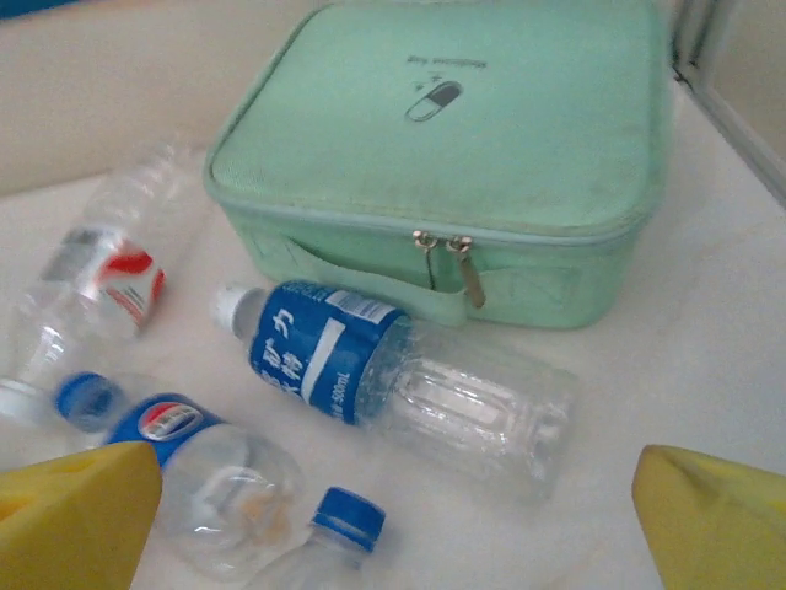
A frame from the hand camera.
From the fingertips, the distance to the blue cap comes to 26.4 cm.
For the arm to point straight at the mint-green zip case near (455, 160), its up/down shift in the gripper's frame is 2.1 cm up.
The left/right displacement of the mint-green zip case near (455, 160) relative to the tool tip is 3.1 cm right.
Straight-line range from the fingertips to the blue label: 14.8 cm.
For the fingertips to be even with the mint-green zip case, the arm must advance 19.3 cm.
